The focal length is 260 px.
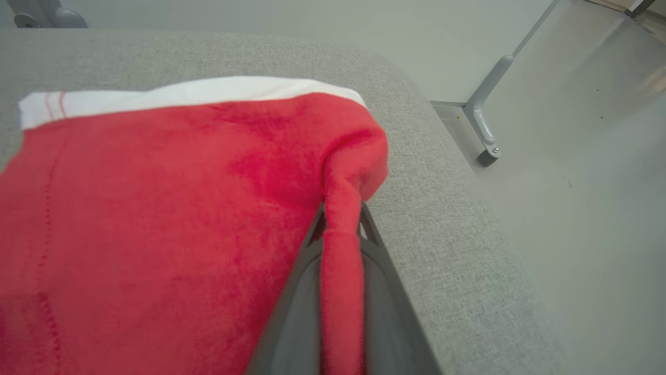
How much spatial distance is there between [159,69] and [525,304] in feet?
1.03

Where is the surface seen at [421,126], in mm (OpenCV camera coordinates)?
(84, -55, 240)

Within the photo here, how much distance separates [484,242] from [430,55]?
0.63 m

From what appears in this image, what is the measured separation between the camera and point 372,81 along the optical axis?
0.27 meters

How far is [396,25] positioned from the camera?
574mm

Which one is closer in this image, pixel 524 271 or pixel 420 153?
pixel 524 271

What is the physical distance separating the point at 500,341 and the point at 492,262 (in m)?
0.05

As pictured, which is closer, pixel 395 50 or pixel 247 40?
pixel 247 40

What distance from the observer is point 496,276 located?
0.543 feet

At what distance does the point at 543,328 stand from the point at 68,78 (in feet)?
1.20

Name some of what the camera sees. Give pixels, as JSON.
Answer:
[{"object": "pale floor", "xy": [572, 208]}, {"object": "metal leg", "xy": [481, 121]}, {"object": "garment", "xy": [156, 208]}]

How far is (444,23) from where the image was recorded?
1.937 ft

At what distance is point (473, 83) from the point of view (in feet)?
2.55

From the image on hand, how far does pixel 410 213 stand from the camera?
0.18 meters

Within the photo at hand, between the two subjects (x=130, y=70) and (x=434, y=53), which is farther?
(x=434, y=53)

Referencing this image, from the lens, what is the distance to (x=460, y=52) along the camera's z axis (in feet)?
2.20

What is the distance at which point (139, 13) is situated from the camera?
0.45m

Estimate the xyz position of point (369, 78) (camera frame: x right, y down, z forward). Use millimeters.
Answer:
(39, -112, 269)
